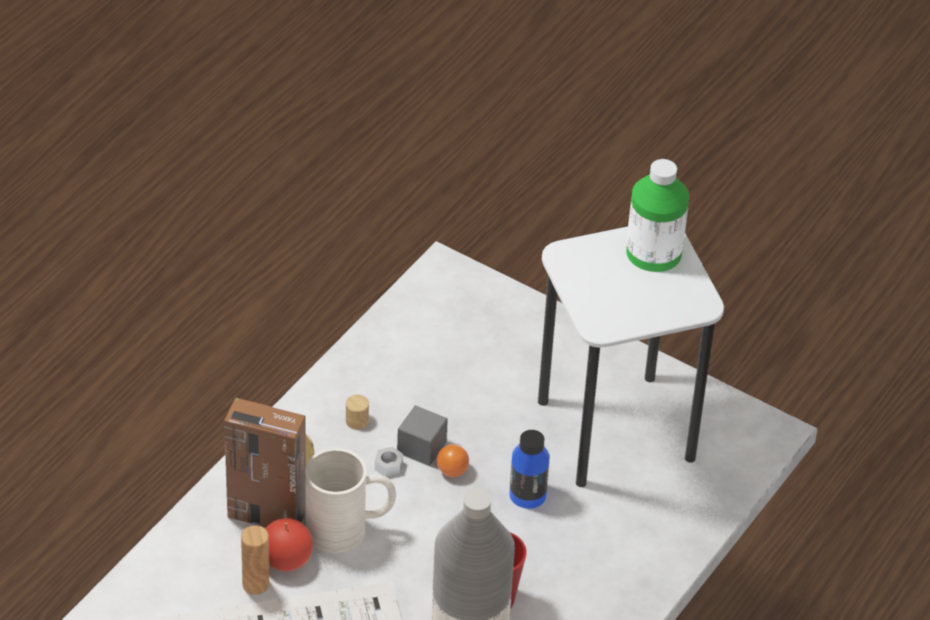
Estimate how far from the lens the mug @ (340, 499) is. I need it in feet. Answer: The depth is 11.1 ft.
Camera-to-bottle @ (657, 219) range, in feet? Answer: It's about 11.0 ft away.
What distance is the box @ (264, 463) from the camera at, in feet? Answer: The box @ (264, 463) sits about 11.1 ft away.
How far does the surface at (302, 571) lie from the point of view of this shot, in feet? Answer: About 11.2 ft from the camera.
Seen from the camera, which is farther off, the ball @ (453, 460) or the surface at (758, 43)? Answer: The surface at (758, 43) is more distant.
